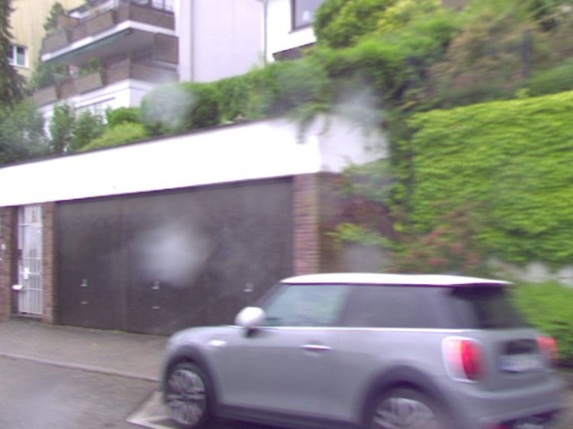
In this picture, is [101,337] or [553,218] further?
[101,337]

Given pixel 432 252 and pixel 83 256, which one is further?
pixel 83 256

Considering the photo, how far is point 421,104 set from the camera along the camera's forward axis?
42.3ft

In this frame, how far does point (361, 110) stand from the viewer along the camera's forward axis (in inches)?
484

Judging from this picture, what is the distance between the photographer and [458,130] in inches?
468

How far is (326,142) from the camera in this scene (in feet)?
38.9

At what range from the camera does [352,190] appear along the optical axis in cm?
1208

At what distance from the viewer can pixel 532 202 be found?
10846mm

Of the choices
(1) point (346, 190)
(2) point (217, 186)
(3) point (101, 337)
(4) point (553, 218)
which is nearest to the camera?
(4) point (553, 218)

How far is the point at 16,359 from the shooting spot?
13418 mm

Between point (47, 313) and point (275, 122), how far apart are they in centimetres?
815

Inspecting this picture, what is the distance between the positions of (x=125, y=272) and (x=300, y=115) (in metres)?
5.73

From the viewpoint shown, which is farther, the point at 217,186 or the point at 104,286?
the point at 104,286

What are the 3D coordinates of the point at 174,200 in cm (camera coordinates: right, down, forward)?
(-205, -25, 1455)

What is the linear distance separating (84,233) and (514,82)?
9756mm

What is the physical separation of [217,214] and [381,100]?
3.46 metres

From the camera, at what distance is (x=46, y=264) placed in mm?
17645

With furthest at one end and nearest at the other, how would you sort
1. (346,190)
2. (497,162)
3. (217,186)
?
(217,186)
(346,190)
(497,162)

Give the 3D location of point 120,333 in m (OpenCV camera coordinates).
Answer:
(-3.26, 2.32, 15.51)

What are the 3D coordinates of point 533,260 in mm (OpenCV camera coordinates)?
(3665, 667, 10932)

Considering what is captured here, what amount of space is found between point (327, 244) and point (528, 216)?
306 centimetres

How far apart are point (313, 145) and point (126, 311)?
5.98 metres

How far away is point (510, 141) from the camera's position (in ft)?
36.7
